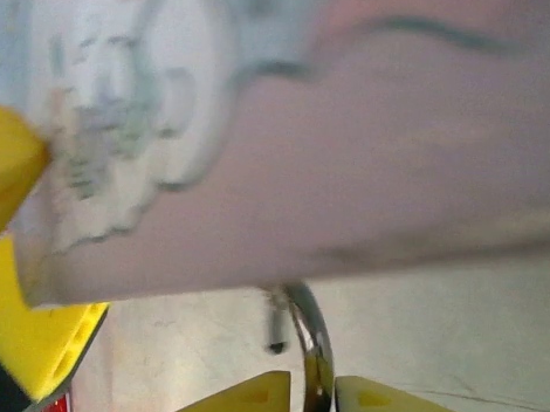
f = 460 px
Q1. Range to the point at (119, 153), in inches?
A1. roughly 3.1 inches

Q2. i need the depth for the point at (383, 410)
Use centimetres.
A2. roughly 7.1 centimetres

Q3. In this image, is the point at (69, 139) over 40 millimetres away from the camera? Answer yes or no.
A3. yes

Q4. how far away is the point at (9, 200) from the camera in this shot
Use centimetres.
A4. roughly 9.8 centimetres

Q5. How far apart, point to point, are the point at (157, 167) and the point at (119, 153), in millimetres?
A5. roughly 12 millimetres

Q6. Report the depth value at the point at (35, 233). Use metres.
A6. roughly 0.117 metres

